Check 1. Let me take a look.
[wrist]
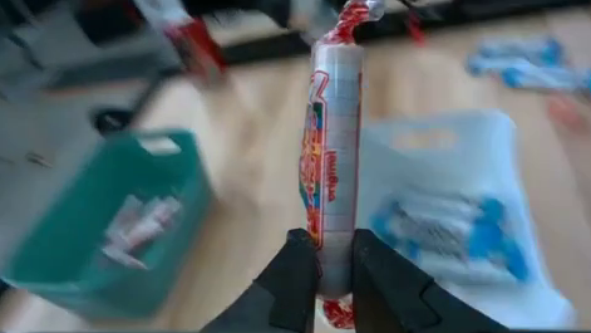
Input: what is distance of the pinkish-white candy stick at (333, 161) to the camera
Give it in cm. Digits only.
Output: 10.3
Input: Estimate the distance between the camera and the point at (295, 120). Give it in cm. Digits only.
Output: 54.8
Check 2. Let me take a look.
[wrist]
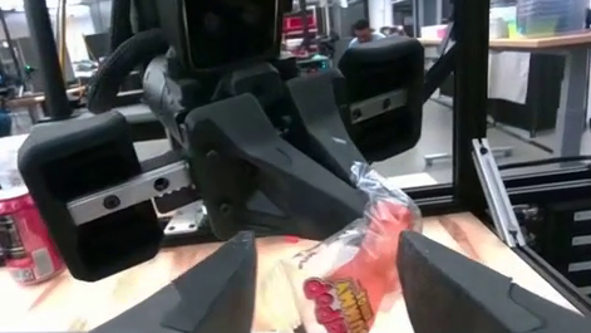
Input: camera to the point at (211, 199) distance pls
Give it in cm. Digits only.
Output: 16.4
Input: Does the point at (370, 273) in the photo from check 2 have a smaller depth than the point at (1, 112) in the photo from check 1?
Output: yes
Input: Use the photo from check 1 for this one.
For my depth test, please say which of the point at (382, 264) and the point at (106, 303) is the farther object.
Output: point at (106, 303)
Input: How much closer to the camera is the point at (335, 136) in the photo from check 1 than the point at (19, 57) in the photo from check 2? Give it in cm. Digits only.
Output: 416.0
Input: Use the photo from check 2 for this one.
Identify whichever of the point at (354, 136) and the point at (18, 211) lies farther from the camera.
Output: point at (18, 211)
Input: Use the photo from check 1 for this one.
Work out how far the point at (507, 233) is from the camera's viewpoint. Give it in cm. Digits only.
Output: 32.1
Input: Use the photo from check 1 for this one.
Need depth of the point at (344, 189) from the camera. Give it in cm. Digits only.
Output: 10.3
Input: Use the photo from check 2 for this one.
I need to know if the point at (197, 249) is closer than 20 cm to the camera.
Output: no
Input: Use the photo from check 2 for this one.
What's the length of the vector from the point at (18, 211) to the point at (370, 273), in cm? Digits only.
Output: 52.7
